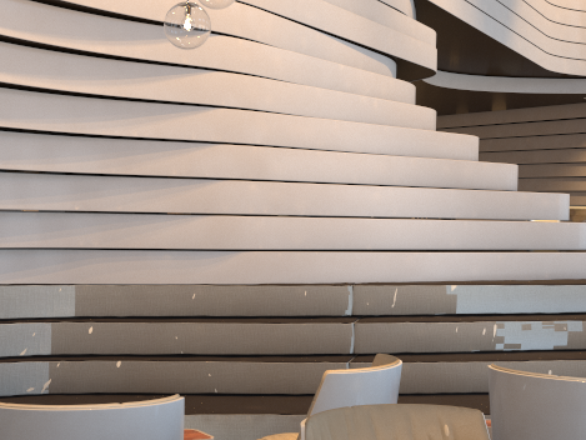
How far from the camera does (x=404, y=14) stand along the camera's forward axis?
792 cm

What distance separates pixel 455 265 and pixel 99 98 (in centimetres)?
221

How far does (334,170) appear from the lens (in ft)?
19.7

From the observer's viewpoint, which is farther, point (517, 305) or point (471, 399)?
point (517, 305)

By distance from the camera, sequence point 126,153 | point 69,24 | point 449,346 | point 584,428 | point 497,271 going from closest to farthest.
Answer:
point 584,428
point 69,24
point 126,153
point 449,346
point 497,271

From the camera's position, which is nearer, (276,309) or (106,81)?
(106,81)

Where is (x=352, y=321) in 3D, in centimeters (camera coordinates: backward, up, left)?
(-563, -52, -31)

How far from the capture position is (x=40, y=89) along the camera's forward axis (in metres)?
4.97

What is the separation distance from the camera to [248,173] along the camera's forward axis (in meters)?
5.64

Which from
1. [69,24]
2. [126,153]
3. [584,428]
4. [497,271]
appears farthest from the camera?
[497,271]

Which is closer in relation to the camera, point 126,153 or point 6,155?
point 6,155

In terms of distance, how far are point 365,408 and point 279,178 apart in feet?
9.53

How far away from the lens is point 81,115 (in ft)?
16.8

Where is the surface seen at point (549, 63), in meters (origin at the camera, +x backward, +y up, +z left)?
(-12.06, 1.70, -2.78)

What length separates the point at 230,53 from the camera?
556 cm

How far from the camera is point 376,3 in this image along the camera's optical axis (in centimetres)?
733

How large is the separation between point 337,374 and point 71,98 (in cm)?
214

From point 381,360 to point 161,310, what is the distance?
1.72 metres

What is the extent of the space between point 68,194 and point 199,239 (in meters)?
0.70

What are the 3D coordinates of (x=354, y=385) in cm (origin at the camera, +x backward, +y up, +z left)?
(-367, -55, -20)

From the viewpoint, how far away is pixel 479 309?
19.8 feet

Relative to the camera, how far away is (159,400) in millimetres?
2997

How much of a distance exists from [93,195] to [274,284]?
1.04 metres
